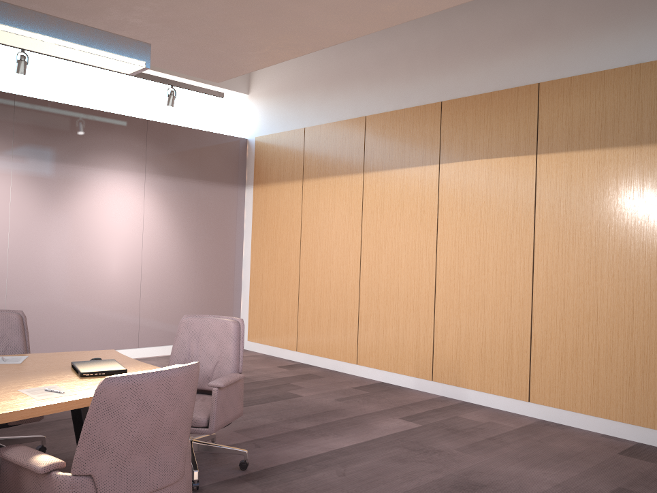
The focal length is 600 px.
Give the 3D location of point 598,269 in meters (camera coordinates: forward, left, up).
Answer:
(5.04, -2.27, -0.20)

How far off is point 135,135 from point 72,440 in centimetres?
433

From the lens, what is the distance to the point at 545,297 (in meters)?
5.38

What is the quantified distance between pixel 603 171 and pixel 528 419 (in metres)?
2.26

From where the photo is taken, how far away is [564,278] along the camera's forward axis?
17.2 feet

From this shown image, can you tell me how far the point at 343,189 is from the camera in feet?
24.0

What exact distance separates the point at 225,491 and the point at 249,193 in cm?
565

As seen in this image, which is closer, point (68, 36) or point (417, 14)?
point (68, 36)

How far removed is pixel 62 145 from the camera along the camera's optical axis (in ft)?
23.0

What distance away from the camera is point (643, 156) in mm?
4815

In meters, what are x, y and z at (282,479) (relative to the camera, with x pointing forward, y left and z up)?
(3.76, 0.29, -1.45)

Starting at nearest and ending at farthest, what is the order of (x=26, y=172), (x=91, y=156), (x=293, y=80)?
(x=26, y=172) → (x=91, y=156) → (x=293, y=80)

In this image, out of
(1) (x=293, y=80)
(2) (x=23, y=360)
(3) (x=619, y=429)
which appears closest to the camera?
(2) (x=23, y=360)

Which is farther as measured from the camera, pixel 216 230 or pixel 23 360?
pixel 216 230

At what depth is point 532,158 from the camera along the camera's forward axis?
5.52 metres

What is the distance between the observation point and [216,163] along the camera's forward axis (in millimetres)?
8452

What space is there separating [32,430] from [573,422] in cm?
438

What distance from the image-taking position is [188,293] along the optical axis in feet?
26.9

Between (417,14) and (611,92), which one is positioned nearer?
(417,14)

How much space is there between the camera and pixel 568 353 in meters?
5.21

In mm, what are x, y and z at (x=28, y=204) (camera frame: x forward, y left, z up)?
(6784, 3345, 468)

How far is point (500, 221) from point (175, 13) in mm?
3384

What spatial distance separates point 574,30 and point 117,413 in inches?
194
